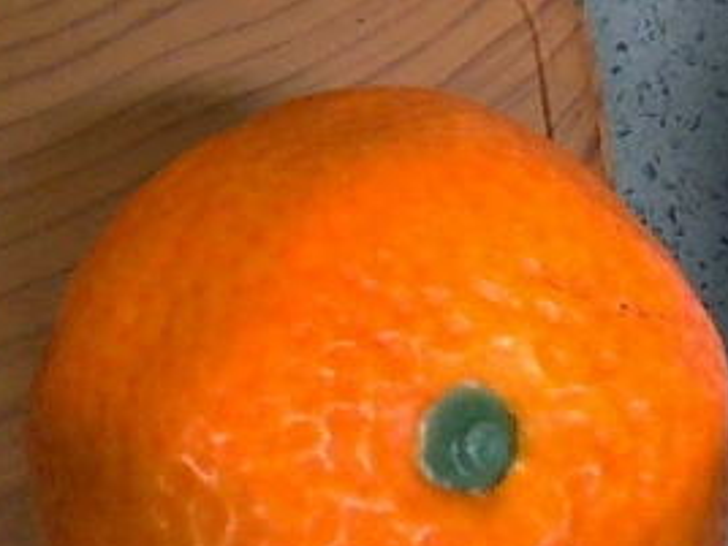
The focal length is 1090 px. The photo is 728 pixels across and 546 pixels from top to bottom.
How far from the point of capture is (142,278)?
0.10 m

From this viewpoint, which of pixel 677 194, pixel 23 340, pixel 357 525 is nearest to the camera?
pixel 357 525

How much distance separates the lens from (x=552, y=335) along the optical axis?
3.71 inches

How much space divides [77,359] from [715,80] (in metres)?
0.14

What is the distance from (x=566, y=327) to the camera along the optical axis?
0.10m

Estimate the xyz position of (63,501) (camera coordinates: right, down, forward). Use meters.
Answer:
(-0.028, 0.021, 0.100)

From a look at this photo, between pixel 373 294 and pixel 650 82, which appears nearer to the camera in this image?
pixel 373 294

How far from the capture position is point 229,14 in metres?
0.16

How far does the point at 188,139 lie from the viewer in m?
0.16

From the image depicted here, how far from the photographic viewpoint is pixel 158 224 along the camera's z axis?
0.10 meters

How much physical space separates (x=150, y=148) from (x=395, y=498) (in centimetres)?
8.5

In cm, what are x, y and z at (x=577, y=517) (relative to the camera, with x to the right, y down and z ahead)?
(1.7, 2.0, 9.3)

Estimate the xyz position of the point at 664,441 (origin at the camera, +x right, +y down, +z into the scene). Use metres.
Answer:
(0.025, 0.014, 0.097)

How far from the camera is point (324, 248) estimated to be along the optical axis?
0.09 meters

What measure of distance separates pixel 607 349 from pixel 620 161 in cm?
10.6

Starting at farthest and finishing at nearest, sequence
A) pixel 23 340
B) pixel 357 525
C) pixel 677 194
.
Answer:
1. pixel 677 194
2. pixel 23 340
3. pixel 357 525

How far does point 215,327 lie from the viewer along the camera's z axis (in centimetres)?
9.1

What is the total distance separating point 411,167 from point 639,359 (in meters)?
0.03

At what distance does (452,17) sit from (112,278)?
3.66 inches

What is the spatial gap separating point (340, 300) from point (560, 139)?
96 mm

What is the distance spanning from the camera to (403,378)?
3.55 inches
